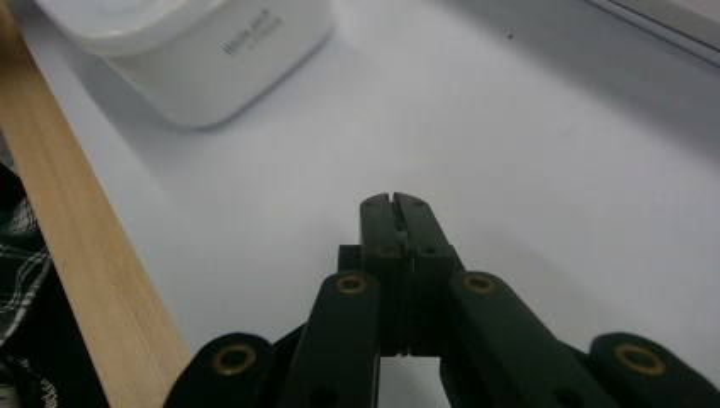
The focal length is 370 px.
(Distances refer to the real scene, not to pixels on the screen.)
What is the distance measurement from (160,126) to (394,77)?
0.407ft

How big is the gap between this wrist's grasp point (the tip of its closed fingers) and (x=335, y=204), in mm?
51

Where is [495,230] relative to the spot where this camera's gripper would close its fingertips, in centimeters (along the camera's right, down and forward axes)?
(4.4, 0.4, 3.2)

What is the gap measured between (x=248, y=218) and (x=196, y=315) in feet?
0.147

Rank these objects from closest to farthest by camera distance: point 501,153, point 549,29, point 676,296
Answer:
point 676,296 < point 501,153 < point 549,29

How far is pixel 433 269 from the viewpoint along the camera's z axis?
7.6cm

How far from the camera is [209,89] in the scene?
16.7 cm

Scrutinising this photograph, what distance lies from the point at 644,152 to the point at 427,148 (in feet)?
0.283

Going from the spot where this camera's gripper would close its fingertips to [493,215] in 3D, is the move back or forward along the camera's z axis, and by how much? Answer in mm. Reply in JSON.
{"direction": "forward", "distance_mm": 34}

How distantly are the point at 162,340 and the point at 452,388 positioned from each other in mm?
141

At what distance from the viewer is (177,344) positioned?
159mm

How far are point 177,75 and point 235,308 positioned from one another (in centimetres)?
9.9

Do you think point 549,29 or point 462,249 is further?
point 549,29

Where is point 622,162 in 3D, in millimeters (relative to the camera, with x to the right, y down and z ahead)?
(105, -16, 147)

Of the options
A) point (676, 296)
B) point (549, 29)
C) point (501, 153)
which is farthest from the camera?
point (549, 29)

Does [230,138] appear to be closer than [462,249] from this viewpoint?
No

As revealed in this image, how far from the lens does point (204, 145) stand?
0.183 m

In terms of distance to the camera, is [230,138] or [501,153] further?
[230,138]

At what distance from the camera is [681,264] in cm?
12.9

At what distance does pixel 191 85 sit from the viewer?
16.1 centimetres

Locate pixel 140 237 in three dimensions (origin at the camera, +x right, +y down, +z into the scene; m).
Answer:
(-0.100, 0.015, 0.167)

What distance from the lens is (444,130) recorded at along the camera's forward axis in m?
0.165

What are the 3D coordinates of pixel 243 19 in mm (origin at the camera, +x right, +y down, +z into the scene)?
(-48, -77, 154)

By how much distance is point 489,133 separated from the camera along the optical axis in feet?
0.529

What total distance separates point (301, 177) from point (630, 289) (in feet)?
0.439

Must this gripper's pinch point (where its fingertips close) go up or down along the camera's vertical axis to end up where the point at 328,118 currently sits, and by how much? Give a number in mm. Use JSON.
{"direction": "up", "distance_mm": 48}

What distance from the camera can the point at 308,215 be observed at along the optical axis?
0.522ft
